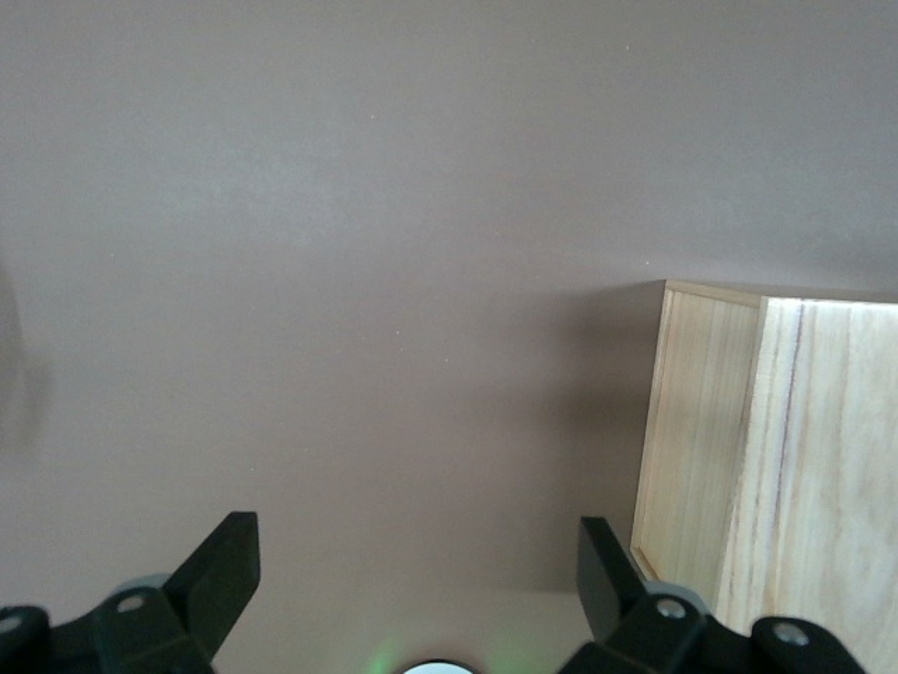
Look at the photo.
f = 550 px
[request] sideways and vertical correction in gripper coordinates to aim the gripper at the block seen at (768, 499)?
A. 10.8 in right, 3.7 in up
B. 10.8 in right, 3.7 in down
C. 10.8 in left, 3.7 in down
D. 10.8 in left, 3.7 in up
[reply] B
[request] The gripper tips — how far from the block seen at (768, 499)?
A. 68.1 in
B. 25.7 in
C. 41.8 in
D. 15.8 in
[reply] D
